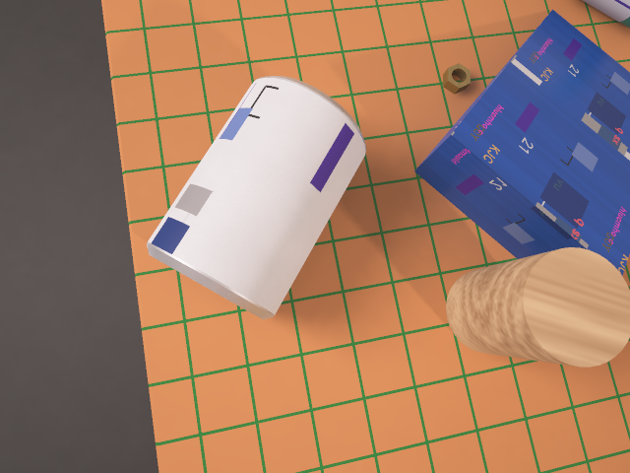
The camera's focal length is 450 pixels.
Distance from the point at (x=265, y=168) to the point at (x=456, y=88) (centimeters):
16.6
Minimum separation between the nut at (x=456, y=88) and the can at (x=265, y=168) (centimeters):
9.2
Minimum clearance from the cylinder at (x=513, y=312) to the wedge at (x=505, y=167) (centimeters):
1.4
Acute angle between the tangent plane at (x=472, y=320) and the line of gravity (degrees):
0
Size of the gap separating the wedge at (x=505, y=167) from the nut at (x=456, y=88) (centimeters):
1.0
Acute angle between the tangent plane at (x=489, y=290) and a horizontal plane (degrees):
90
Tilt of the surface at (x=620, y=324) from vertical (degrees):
90
